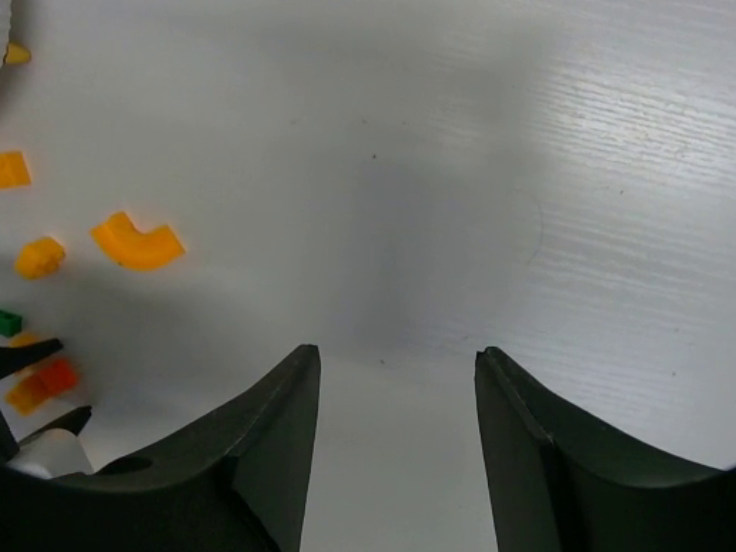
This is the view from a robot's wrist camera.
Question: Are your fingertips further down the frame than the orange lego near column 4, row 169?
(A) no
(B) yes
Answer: B

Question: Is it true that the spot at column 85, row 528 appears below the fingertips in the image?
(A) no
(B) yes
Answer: B

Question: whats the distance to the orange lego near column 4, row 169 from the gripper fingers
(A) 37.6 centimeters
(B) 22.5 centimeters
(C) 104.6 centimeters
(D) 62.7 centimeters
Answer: B

